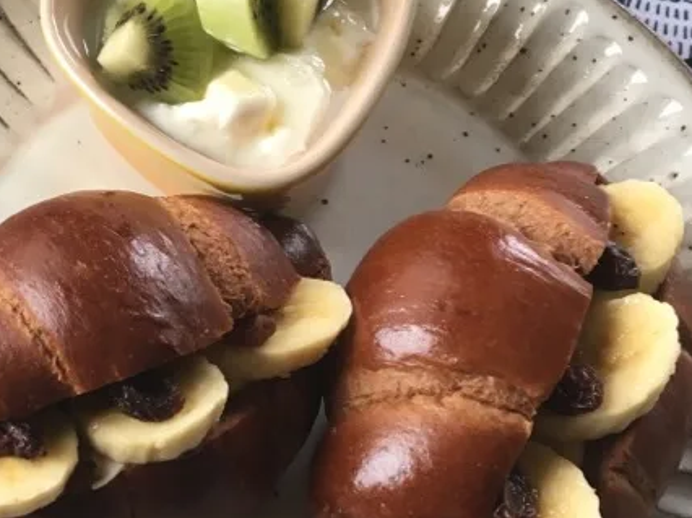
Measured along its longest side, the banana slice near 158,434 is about 3 centimetres.
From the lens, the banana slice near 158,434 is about 31 centimetres away.
